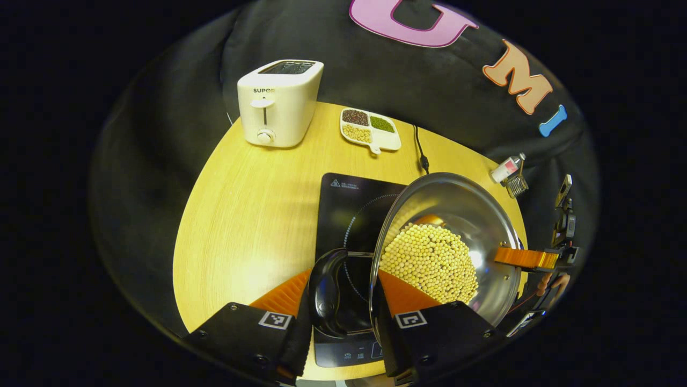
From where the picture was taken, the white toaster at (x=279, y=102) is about 21.0 centimeters away.
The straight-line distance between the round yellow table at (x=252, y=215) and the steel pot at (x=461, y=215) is 30.7 centimeters.
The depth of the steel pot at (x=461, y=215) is 20.2 centimeters.
